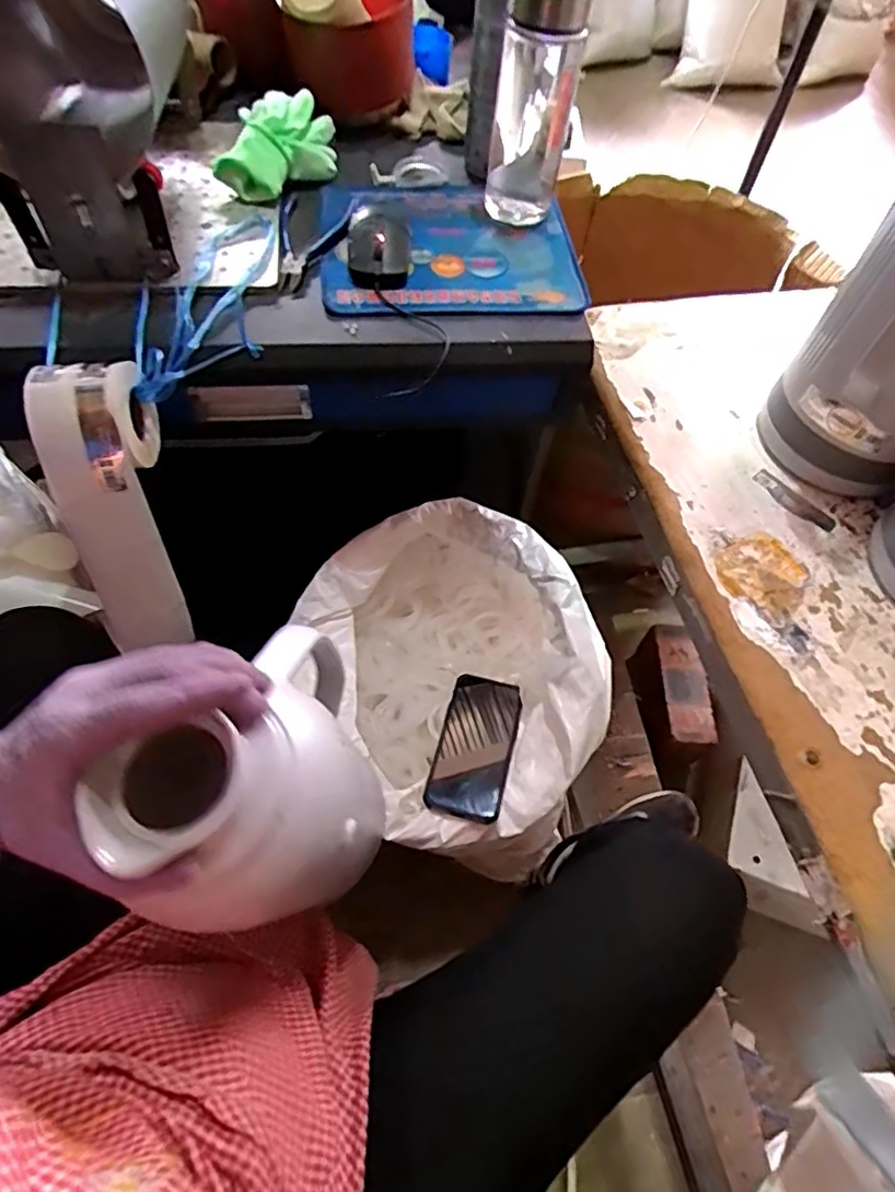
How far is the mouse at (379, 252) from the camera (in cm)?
64.0
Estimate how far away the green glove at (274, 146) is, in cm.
66.9
